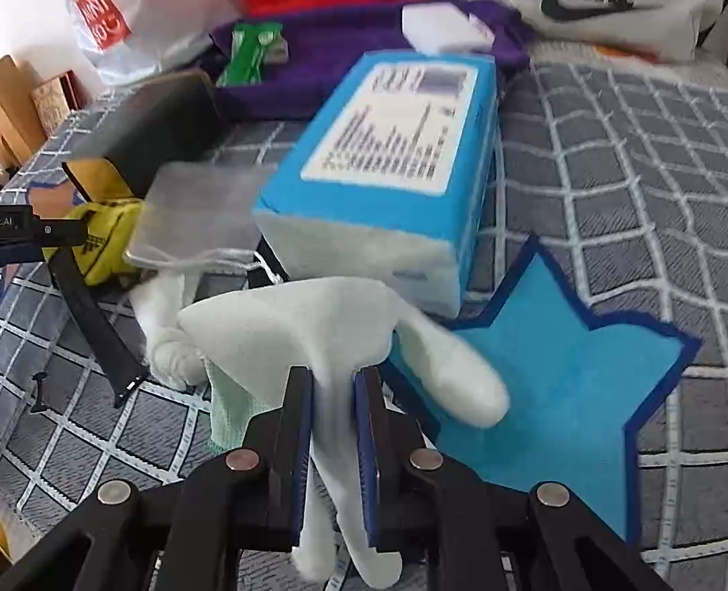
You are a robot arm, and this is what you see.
viewer distance to the spot at (232,10) = 43.8 cm
depth reading for the spot at (232,481) = 6.9 cm
the spot at (590,341) distance from viewpoint = 16.0 cm
point-to-point distance the spot at (232,10)–the spot at (232,481) = 57.7 cm
larger camera distance the spot at (171,414) or the spot at (559,13) = The spot at (559,13)
depth to the spot at (206,141) = 30.7 cm
depth of the spot at (391,565) = 11.9 cm
the spot at (206,141) to the spot at (590,341) straight line = 30.9 cm
